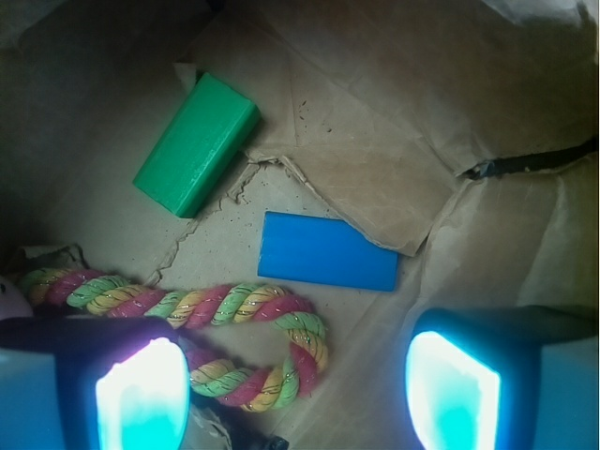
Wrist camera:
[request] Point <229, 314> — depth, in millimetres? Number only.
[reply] 135
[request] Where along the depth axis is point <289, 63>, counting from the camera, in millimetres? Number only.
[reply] 154
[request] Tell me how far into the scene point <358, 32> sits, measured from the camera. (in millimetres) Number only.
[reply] 139
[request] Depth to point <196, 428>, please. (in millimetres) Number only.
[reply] 123
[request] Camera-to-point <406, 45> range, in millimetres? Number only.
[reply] 128
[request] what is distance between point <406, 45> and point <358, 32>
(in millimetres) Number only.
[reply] 24
